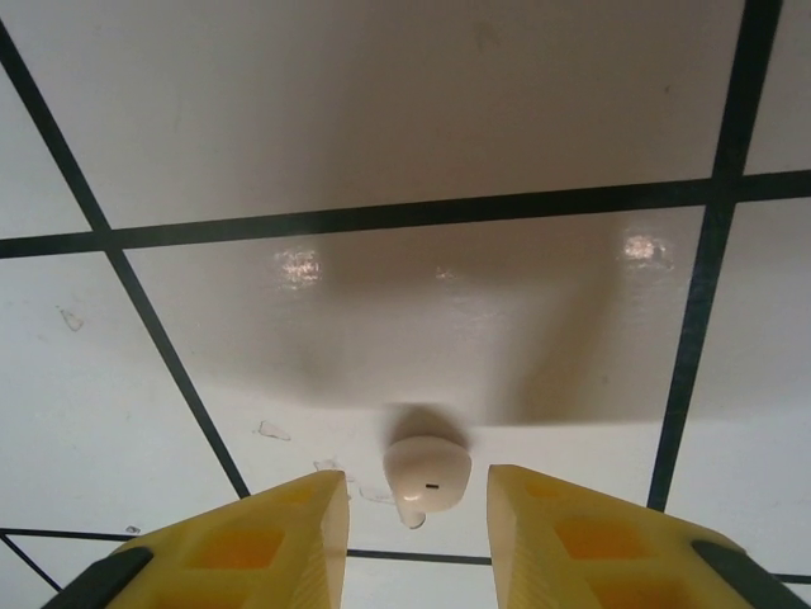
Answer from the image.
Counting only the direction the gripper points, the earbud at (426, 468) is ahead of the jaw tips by 6 millimeters.
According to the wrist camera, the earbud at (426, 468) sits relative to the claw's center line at 1 millimeter up.
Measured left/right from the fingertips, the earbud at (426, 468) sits 2 millimeters to the right.
